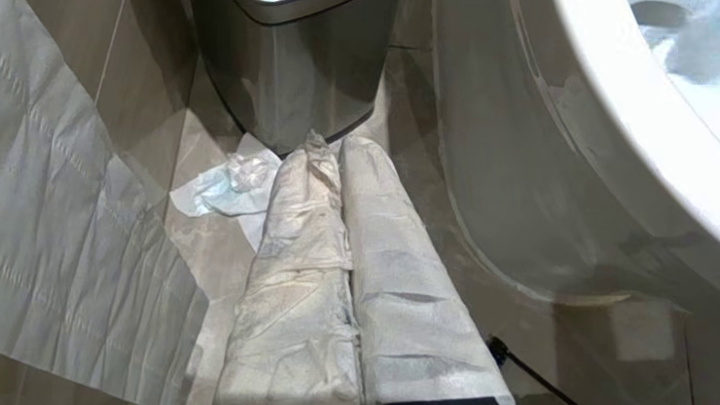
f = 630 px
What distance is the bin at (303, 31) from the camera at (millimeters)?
585 mm.
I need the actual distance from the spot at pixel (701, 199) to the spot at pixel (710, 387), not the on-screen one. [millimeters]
525 mm.
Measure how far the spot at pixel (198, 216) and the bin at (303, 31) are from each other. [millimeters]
305 mm.
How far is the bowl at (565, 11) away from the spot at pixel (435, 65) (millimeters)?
528 mm.
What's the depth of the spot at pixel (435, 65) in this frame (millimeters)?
918 mm.
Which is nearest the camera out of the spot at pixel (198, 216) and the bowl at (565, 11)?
The bowl at (565, 11).
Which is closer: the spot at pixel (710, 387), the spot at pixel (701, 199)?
The spot at pixel (701, 199).
